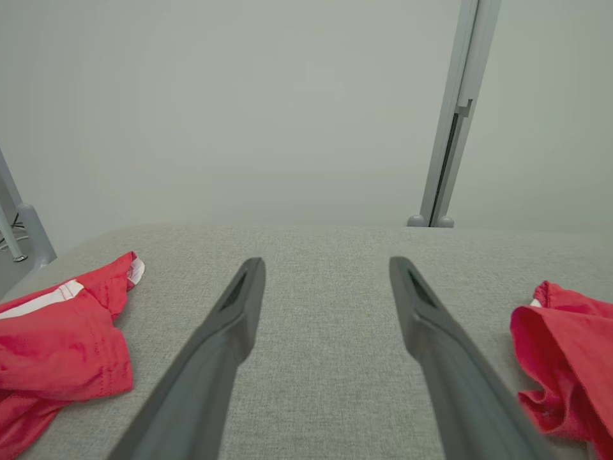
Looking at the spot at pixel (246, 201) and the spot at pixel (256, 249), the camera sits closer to the spot at pixel (256, 249).
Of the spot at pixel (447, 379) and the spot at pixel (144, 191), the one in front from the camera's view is the spot at pixel (447, 379).
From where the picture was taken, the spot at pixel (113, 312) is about 25.6 centimeters away.
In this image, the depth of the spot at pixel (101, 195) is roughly 78.8 centimeters.
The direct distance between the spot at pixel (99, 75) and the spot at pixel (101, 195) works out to 27.2 centimeters.
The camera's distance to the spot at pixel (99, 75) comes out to 66.0 centimeters.
